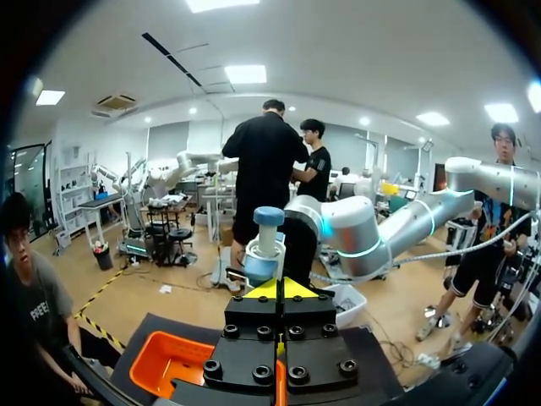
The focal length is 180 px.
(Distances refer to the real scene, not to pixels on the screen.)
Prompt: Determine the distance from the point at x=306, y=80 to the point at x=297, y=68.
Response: 1.4 feet

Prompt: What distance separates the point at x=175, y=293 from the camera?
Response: 4.7 feet

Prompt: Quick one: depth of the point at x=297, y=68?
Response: 6.4 feet

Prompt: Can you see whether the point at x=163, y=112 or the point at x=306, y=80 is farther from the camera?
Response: the point at x=163, y=112

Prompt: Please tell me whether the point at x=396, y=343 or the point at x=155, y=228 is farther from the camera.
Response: the point at x=155, y=228

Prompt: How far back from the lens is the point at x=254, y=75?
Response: 6.9 feet

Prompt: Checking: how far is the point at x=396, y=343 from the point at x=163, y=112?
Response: 18.1 feet

